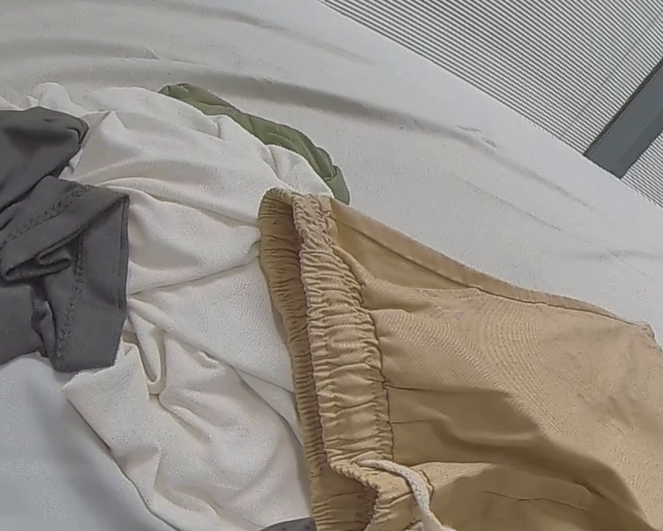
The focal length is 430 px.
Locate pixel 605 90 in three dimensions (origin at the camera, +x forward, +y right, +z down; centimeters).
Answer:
(113.1, 81.6, -59.0)

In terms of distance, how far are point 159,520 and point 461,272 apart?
0.867 feet

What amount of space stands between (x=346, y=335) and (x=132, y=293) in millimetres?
93

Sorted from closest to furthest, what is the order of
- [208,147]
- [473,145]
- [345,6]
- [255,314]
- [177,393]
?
[177,393], [255,314], [208,147], [473,145], [345,6]

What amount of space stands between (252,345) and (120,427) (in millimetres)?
62

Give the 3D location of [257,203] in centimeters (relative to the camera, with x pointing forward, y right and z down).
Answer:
(23.2, -3.8, -3.2)

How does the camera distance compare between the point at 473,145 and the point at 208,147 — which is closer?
the point at 208,147

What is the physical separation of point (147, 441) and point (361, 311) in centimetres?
10.2

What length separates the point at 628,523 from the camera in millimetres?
174

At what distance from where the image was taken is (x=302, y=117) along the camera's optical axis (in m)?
0.44

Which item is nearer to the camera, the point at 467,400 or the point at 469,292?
the point at 467,400

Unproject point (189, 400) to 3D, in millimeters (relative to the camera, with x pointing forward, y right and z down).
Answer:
(167, -57, 49)

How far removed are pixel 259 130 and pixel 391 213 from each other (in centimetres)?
13.1

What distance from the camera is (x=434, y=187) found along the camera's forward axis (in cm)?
45.3

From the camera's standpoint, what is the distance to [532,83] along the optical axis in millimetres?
1139

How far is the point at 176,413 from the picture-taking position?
0.17 m

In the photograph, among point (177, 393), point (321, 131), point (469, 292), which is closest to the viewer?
point (177, 393)

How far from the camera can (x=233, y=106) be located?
1.213ft

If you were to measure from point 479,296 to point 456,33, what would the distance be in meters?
1.00

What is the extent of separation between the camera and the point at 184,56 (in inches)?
16.86

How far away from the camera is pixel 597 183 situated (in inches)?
35.45

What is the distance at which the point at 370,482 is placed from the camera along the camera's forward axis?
0.495 feet

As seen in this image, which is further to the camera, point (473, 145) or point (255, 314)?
point (473, 145)
